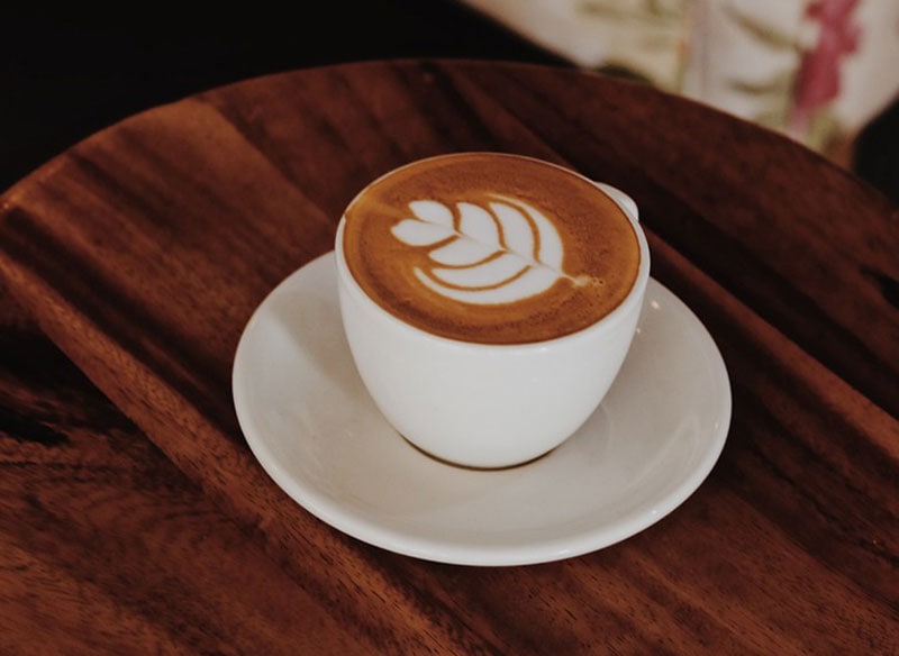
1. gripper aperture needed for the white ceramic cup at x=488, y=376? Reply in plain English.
Maybe 9.0 cm.
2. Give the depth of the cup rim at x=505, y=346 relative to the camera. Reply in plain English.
I'd say 42.1 cm.
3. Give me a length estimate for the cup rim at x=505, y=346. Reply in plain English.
Best guess, 9.3 cm.
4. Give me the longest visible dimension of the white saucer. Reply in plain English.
It measures roughly 14.9 cm.
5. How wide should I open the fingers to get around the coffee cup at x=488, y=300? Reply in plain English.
Around 9.4 cm, I'd say.
